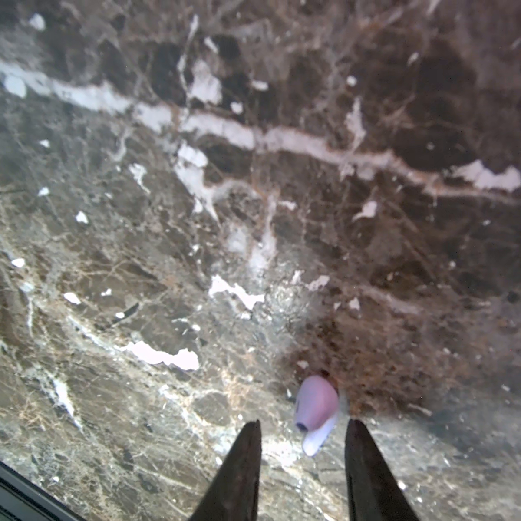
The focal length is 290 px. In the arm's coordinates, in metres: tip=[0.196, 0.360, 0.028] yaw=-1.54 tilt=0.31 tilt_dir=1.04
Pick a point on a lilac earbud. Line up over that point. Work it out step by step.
Lilac earbud: at (317, 398)
Where the gripper would land: (298, 433)
Gap right in the image ≈ 0.004 m
Gap up in the image ≈ 0.010 m
Image right, in the arm's axes = (cos(yaw), sin(yaw)) = (cos(-1.54), sin(-1.54)) = (0.031, -1.000)
Image up, in the arm's axes = (-sin(yaw), cos(yaw)) = (1.000, 0.031)
Move = gap right × image right + gap up × image up = 0.004 × (0.031, -1.000) + 0.010 × (1.000, 0.031) = (0.010, -0.004) m
Goal = tip + move = (0.196, 0.360) + (0.010, -0.004) = (0.206, 0.356) m
Length of the move = √(0.010² + (-0.004)²) = 0.011 m
Lined up before moving (within 0.02 m)? 0.011 < 0.02, so yes
